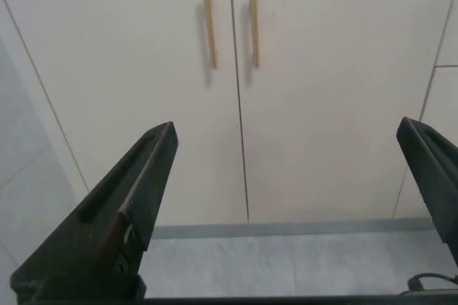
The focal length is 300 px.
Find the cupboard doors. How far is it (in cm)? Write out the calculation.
Position in the image: (231, 84)
Edges: (51, 104), (237, 90)
Apparent span = √((237 − 51)² + (104 − 90)²) = 187 px
Physical span ≈ 39.0 cm
Depth = focal length × physical span ÷ apparent span = 300 × 39.0 ÷ 187 = 62.6 cm
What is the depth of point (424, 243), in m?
0.88
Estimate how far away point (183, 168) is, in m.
0.71
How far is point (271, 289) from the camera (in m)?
0.78
